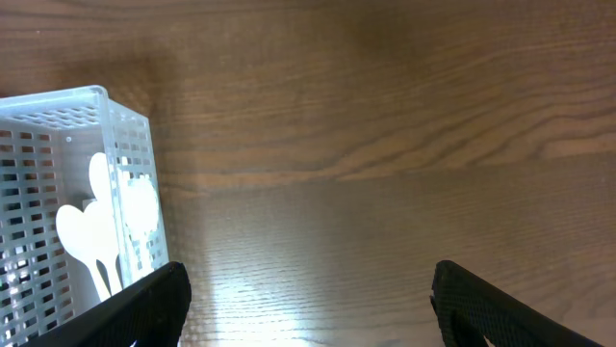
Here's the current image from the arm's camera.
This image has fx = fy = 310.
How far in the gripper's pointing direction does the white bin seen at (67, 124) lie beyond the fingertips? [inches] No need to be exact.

9 inches

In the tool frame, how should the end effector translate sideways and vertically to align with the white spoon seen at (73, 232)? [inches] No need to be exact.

left by 10 inches, down by 5 inches

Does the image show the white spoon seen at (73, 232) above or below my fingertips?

above

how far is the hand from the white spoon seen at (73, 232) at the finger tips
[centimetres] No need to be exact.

33 centimetres

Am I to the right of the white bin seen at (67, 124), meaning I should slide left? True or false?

true

